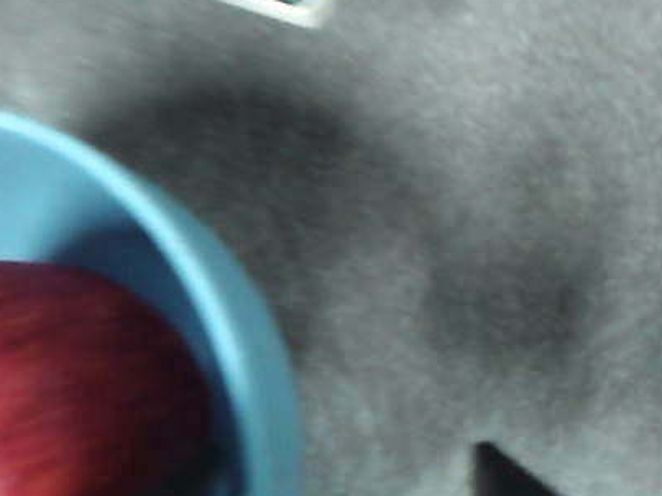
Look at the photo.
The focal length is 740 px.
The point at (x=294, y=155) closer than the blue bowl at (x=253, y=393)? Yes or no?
No.
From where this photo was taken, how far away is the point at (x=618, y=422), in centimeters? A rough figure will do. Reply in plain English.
From the lens, the point at (x=618, y=422) is about 14 centimeters away.
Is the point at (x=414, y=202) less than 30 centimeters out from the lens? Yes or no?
Yes.
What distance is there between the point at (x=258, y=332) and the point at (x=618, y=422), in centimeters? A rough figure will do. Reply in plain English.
The segment joining the point at (x=258, y=332) and the point at (x=618, y=422) has a length of 7 centimeters.
